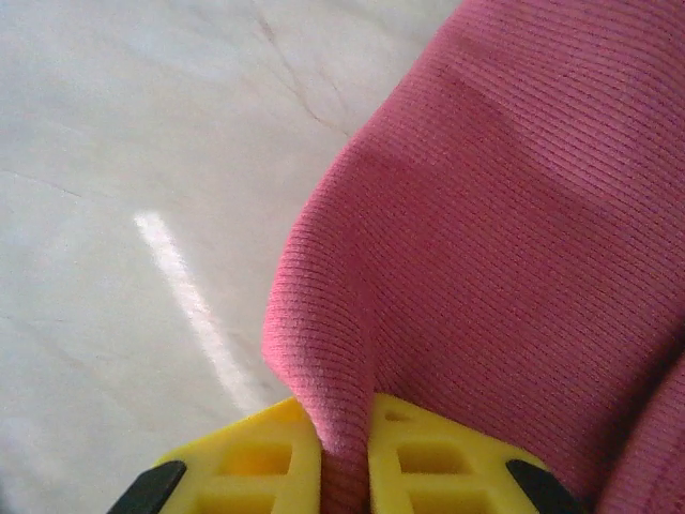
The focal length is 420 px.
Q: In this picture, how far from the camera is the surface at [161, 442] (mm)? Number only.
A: 131
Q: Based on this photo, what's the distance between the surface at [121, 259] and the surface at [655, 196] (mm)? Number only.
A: 152
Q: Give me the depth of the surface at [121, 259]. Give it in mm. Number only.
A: 136
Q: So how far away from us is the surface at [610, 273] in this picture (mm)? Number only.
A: 101
